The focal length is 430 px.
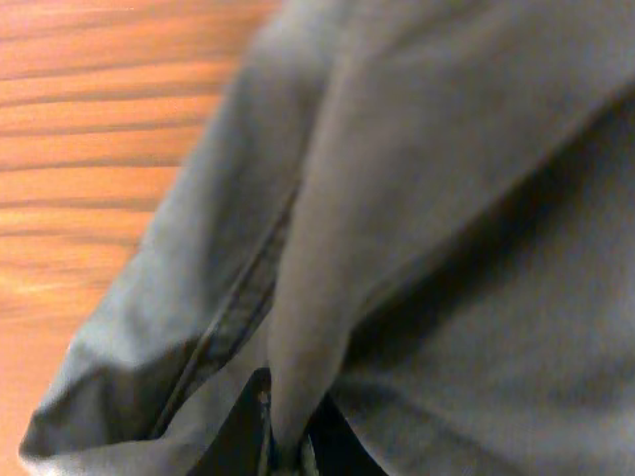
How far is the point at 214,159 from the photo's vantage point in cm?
11.4

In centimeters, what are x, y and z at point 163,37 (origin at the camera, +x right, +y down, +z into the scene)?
(-4.2, -5.5, 11.4)

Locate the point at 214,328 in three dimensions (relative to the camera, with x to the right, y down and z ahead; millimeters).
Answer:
(-30, 26, 122)

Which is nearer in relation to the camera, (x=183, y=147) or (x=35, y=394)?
(x=183, y=147)

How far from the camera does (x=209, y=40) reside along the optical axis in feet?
0.364

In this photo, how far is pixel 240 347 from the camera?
0.399ft

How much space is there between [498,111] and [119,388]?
0.434ft

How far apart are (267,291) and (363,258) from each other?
0.093 ft

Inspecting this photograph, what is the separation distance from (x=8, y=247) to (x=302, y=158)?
104mm

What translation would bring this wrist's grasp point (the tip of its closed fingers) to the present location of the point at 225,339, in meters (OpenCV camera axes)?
(-0.018, -0.005, 0.028)

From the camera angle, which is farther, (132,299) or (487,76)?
(132,299)

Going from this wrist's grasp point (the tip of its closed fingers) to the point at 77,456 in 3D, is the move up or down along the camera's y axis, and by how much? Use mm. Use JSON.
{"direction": "down", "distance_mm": 40}

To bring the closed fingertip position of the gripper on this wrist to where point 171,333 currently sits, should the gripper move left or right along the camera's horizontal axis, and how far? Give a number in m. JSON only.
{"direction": "left", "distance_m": 0.035}

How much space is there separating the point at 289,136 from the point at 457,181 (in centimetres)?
4.4

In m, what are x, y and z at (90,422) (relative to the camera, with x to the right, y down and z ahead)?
(-0.075, 0.061, 0.135)

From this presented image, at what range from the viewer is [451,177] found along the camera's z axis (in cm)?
10.7

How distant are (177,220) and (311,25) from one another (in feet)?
0.203

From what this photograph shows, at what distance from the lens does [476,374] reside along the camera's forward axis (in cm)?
11.5

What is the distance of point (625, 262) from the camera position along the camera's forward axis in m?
0.105

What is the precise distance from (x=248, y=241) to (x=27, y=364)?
9.3 centimetres

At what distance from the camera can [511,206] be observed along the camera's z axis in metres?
0.108

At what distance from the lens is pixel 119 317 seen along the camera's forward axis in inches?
5.00

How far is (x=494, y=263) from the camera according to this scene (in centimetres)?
11.2

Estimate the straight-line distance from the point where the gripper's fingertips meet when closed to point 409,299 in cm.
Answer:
4.1

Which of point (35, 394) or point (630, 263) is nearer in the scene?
point (630, 263)
